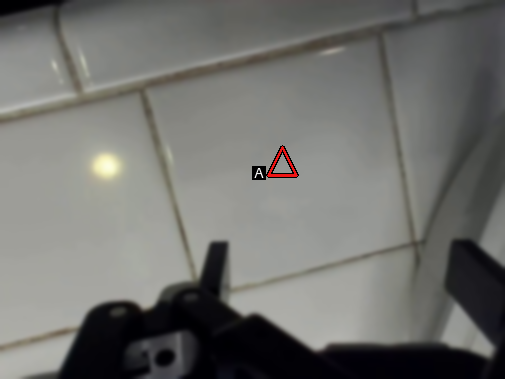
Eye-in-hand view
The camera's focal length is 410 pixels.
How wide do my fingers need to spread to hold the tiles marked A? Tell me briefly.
Something like 109 mm.
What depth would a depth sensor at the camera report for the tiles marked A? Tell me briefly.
Around 198 mm.
